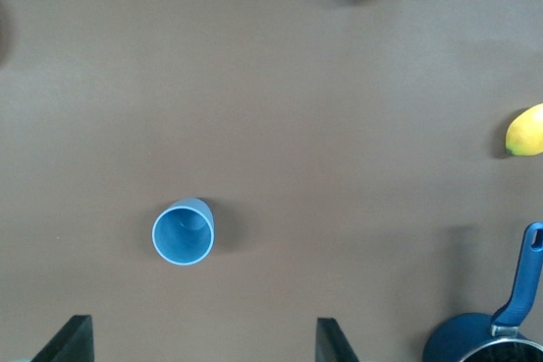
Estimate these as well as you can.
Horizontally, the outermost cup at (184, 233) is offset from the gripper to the left.
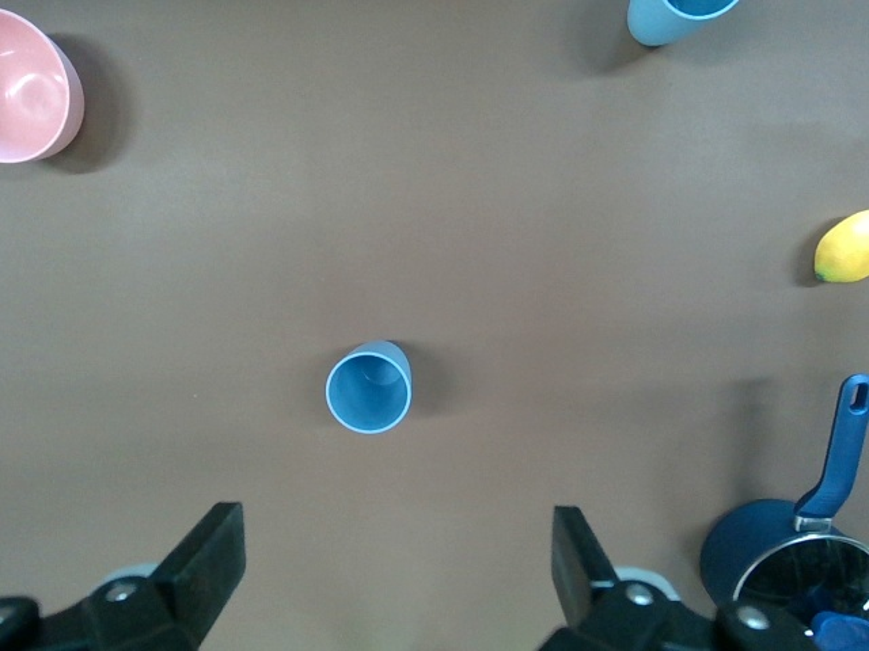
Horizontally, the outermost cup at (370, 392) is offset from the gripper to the left.
